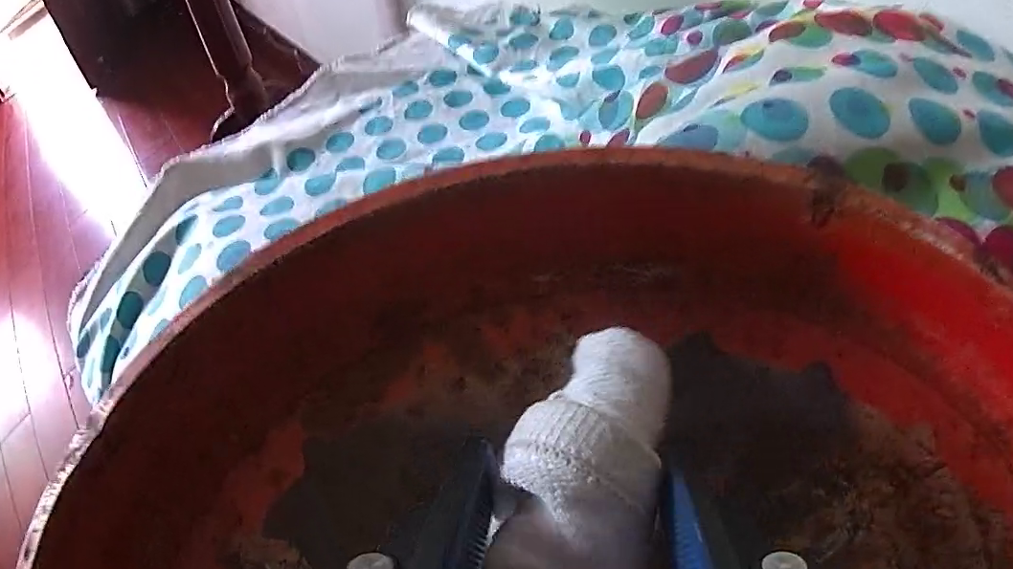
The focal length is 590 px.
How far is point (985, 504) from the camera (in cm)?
14.0
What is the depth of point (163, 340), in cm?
12.7
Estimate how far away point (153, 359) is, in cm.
12.4
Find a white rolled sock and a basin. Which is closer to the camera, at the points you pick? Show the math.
White rolled sock: at (577, 519), depth ≈ 10.1 cm
Basin: at (1008, 366), depth ≈ 14.2 cm
Depths: 10.1 < 14.2
Closer to the camera: white rolled sock
